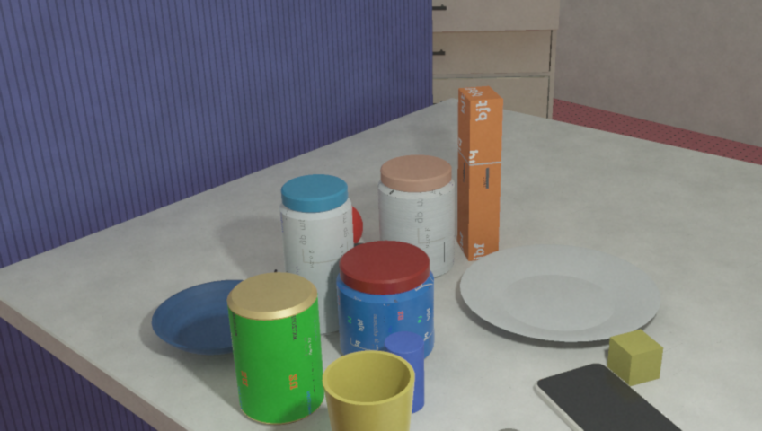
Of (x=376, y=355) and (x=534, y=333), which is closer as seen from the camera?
(x=376, y=355)

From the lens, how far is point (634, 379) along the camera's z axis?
0.744 m

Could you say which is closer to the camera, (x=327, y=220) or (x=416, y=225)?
(x=327, y=220)

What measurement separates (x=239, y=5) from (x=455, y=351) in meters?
0.652

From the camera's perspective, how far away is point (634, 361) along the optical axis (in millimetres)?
735

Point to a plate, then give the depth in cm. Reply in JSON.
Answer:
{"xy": [560, 293], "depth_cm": 88.9}

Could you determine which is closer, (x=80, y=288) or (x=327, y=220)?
(x=327, y=220)

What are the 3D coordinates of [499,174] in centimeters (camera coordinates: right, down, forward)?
(13.0, -4.5, 93.0)

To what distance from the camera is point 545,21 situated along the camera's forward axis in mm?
2312

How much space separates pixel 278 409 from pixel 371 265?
6.00 inches

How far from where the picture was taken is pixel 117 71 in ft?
3.593

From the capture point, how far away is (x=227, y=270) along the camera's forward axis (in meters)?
0.967

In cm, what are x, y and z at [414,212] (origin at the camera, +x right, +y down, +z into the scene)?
(3.5, -0.3, 88.9)

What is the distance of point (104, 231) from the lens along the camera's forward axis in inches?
42.29

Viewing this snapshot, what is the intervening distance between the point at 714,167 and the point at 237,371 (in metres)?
0.801

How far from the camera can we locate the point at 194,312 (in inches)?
34.19

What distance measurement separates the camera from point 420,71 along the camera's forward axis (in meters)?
1.553

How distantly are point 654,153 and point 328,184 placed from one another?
2.145ft
